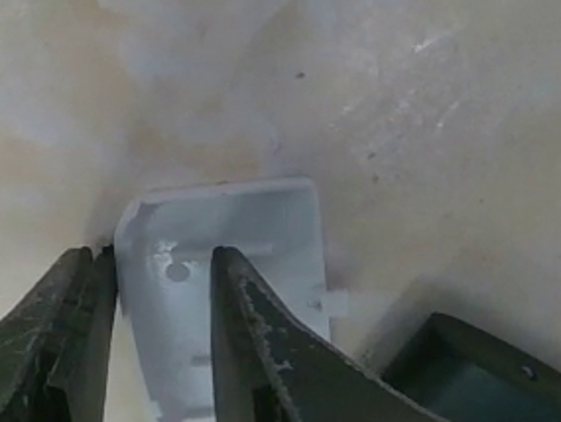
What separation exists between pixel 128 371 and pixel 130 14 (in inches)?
2.75

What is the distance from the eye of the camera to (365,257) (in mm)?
155

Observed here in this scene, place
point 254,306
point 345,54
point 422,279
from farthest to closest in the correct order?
point 422,279, point 345,54, point 254,306

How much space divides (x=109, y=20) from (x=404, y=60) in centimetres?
4.8

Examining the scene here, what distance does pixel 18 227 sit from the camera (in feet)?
0.488

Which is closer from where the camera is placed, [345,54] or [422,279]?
[345,54]

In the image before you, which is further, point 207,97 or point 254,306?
point 207,97

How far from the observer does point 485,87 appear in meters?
0.141

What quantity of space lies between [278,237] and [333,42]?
0.036 metres

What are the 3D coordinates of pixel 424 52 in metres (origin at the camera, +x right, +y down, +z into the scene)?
(0.022, -0.025, 0.138)

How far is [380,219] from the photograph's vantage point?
0.152 metres

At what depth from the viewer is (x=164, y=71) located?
137 millimetres

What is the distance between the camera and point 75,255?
135mm

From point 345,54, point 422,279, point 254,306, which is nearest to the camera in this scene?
point 254,306

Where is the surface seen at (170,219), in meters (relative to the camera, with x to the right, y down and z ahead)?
(-0.020, 0.001, 0.149)

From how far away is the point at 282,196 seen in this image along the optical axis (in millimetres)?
148

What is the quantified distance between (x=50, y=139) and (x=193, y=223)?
0.029 metres

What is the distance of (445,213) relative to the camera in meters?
0.152

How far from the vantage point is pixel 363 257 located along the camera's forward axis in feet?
0.508

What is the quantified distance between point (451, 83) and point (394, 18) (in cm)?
1.5

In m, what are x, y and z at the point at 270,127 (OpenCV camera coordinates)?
(-0.002, -0.014, 0.142)

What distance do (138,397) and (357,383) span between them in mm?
86
